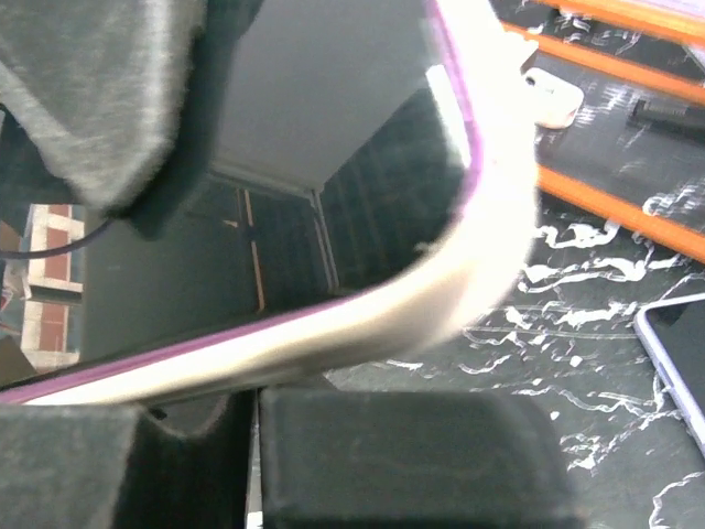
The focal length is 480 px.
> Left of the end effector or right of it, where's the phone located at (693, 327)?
right
